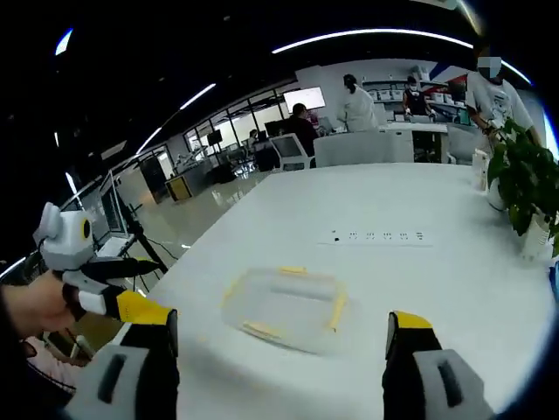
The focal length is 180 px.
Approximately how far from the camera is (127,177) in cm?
422.5

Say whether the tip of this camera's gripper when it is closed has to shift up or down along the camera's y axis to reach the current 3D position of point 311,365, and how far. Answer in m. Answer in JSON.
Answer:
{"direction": "down", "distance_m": 0.149}

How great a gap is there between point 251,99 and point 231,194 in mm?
3214

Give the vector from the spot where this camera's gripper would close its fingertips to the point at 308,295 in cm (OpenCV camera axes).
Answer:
(4.1, 7.7, 19.6)

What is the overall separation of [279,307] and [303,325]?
62mm

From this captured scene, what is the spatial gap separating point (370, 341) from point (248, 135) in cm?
564.7

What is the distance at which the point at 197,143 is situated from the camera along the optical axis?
200.33 inches

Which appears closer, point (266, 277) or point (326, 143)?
point (266, 277)

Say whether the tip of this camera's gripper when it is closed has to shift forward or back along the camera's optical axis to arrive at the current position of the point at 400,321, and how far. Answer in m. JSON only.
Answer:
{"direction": "back", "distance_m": 0.055}

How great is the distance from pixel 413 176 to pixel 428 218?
1.061 ft

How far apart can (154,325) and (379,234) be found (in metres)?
0.450

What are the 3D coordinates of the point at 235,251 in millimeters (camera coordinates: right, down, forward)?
(-130, 78, 515)

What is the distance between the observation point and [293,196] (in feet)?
2.378

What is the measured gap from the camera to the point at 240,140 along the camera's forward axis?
16.664ft

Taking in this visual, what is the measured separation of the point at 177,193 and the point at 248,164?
2142mm

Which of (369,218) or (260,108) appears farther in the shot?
(260,108)

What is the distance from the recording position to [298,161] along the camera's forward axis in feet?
6.818

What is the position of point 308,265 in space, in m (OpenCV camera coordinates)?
(0.061, 0.089, 0.389)

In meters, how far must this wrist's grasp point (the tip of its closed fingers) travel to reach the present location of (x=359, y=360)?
0.181

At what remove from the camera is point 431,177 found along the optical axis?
1.800ft

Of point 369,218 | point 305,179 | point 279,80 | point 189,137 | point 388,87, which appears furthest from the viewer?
point 189,137

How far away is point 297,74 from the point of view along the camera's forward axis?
351.5 centimetres

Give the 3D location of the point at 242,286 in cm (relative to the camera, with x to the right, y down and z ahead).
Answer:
(-8.5, 13.9, 39.0)

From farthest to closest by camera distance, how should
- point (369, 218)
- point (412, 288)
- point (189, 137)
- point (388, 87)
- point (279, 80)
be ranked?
point (189, 137)
point (279, 80)
point (388, 87)
point (369, 218)
point (412, 288)

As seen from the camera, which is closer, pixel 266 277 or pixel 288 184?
pixel 266 277

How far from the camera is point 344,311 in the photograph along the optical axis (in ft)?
0.886

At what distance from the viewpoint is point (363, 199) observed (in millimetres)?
550
